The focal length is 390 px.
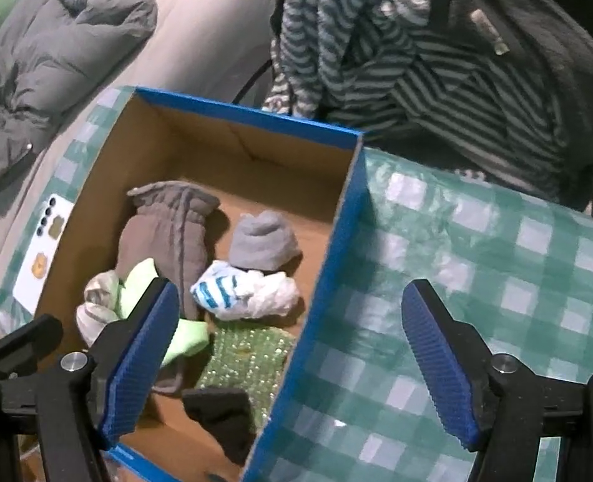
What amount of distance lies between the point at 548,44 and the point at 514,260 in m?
0.24

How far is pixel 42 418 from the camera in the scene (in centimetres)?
6.5

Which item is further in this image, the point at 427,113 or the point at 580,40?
the point at 427,113

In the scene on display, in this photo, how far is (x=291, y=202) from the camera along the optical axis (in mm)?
378

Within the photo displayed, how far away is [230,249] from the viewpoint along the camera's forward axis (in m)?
0.35

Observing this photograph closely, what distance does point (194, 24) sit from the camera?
2.682 ft

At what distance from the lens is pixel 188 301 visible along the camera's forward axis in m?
0.35

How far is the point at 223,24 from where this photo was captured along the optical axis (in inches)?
33.70

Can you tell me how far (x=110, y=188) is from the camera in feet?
1.11

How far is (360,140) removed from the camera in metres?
0.26

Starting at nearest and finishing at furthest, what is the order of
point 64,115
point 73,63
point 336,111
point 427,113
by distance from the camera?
point 427,113, point 336,111, point 73,63, point 64,115

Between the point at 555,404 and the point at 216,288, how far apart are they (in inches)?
11.10

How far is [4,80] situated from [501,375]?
1137mm

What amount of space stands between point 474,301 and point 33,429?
0.34m

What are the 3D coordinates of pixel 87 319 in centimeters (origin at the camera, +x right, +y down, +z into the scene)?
(-18.4, 7.5, 30.4)

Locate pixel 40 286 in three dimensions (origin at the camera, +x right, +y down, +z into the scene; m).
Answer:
(-0.327, 0.070, 0.417)

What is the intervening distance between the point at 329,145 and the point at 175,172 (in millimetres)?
202

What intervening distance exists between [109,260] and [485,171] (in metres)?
0.52

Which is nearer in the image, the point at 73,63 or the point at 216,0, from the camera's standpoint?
the point at 73,63

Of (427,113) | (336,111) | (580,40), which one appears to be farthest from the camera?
(336,111)

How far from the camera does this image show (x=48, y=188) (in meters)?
0.45

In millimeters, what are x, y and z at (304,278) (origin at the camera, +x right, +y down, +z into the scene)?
(7, 35, 359)

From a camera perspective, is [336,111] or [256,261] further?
[336,111]
